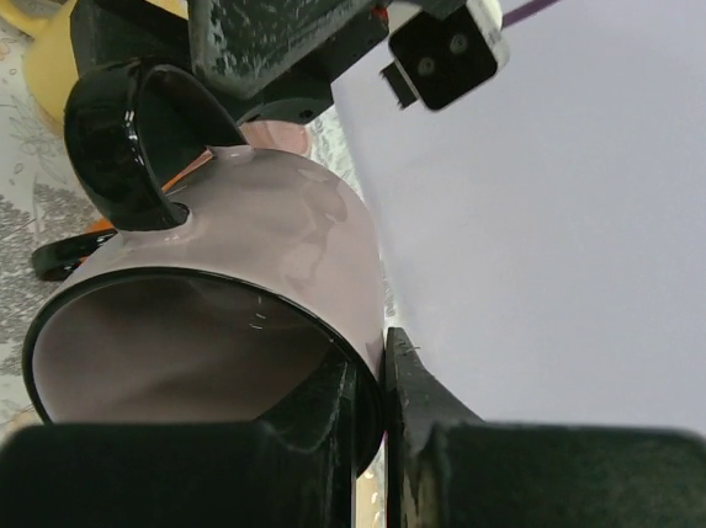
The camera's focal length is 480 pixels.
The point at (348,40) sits 20.0cm from the camera.
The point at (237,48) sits 9.8cm from the camera.
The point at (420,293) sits 62.9cm from the camera.
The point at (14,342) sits 28.6cm from the camera.
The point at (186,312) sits 17.8cm from the camera.
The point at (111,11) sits 15.3cm from the camera.
